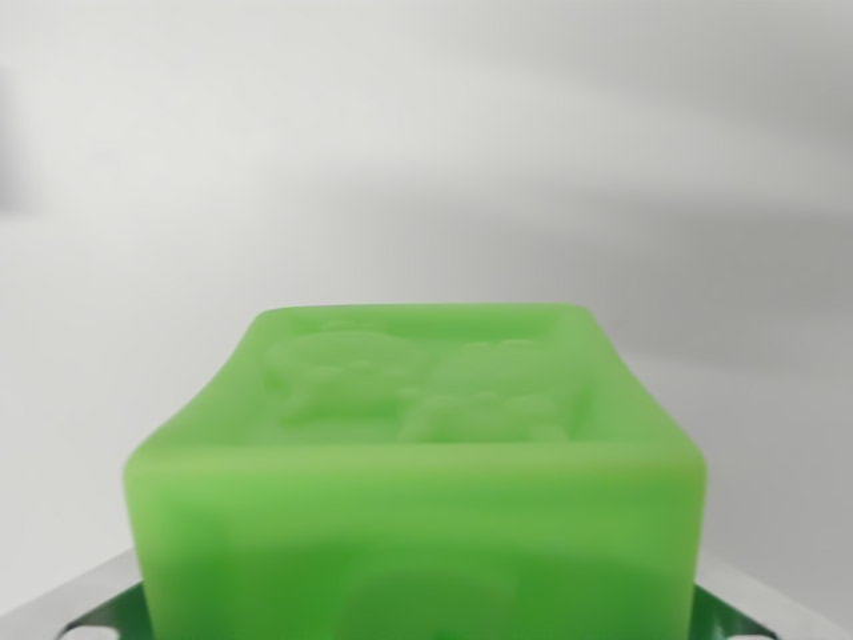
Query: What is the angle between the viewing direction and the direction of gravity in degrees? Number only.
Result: 16
